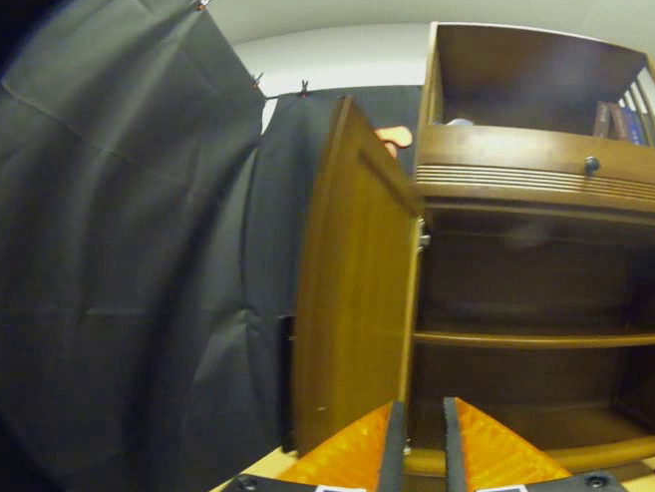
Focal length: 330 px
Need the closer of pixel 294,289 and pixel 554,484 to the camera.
pixel 554,484
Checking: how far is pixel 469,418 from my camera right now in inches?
approx. 4.0 in
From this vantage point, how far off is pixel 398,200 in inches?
approx. 14.7 in
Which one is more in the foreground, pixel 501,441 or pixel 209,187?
pixel 501,441
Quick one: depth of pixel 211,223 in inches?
approx. 39.4 in
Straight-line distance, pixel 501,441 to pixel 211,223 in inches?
approx. 40.8 in
